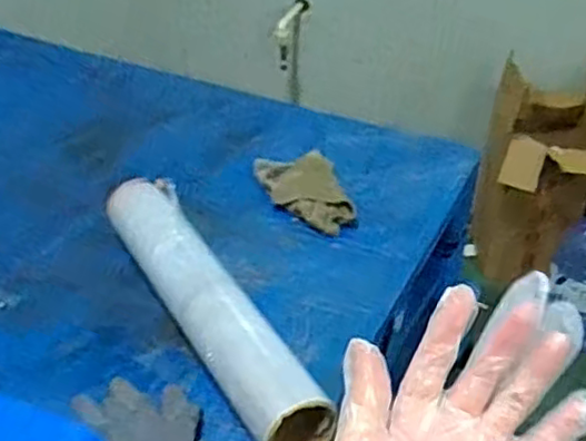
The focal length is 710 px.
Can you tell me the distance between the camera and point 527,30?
8.715ft

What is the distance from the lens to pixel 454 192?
1.352m

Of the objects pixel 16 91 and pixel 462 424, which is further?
pixel 16 91

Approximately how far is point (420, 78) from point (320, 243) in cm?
181.7

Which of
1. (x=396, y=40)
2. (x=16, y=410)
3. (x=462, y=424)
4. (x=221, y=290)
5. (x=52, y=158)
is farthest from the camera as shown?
(x=396, y=40)

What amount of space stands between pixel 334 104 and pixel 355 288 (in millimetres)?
1785

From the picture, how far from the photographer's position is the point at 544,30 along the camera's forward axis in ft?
8.657

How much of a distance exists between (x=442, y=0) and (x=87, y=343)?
2.140 metres

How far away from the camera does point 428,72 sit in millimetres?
2810

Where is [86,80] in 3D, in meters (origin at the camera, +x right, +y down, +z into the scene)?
(-0.418, -0.276, 1.637)

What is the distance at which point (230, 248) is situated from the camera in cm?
114.8

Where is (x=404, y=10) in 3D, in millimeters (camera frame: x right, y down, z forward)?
(421, -751, 2718)

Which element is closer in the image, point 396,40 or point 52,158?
point 52,158

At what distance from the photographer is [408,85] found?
283.4cm

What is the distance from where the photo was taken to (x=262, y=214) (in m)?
1.231

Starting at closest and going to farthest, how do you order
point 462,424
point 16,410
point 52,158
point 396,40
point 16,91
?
point 462,424
point 16,410
point 52,158
point 16,91
point 396,40

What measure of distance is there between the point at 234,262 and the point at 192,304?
0.727ft

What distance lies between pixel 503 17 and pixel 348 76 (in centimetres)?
61.0

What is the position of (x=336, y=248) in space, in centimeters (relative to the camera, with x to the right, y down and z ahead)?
(7.2, 4.8, 115.0)

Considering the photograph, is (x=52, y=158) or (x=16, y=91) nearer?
(x=52, y=158)

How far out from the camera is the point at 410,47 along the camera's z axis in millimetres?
2782

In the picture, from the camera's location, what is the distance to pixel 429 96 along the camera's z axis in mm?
2840

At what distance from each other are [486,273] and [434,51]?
0.866m
